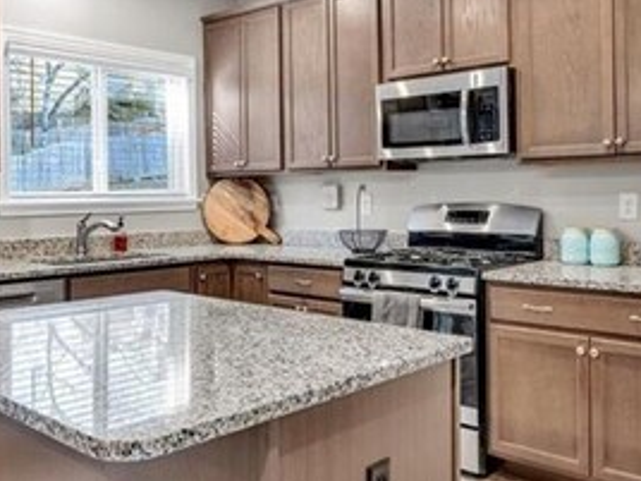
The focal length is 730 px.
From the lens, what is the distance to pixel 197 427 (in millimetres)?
1038

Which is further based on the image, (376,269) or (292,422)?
(376,269)

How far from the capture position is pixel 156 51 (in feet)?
15.3

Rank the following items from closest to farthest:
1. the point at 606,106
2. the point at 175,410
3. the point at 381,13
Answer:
the point at 175,410 < the point at 606,106 < the point at 381,13

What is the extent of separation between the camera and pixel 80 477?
1645mm

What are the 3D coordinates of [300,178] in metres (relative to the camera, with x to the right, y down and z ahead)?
(-0.13, -0.42, 4.83)

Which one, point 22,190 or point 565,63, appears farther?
point 22,190

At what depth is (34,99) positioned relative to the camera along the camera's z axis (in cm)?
413

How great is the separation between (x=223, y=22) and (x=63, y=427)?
163 inches

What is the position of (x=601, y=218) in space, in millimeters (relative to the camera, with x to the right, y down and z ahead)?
(1338, -109, 3450)

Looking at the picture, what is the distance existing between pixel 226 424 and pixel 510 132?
2667mm

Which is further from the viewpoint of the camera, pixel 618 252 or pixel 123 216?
pixel 123 216

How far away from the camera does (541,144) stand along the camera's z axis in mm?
3330

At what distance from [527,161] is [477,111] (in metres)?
0.35

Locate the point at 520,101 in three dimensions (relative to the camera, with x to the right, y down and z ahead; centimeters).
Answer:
(94, -66, 339)

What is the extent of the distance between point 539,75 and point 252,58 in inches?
78.9

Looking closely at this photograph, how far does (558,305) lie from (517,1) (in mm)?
1441

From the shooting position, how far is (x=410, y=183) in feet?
13.8

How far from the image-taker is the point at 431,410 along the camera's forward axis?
164 centimetres

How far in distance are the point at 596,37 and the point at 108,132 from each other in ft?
9.50

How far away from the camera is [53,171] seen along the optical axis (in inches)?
167

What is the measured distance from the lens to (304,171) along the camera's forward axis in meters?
4.46

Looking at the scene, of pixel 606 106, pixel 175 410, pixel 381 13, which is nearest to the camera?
pixel 175 410
